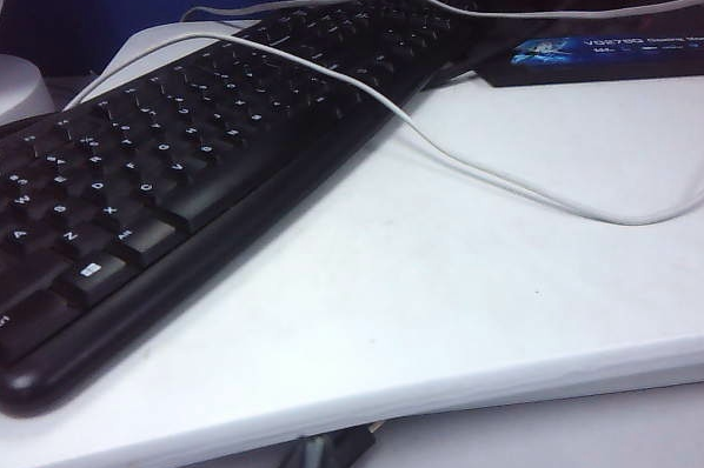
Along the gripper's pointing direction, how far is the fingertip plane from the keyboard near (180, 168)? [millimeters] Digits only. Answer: 152
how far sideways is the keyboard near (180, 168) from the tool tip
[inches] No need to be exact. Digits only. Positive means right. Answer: -3
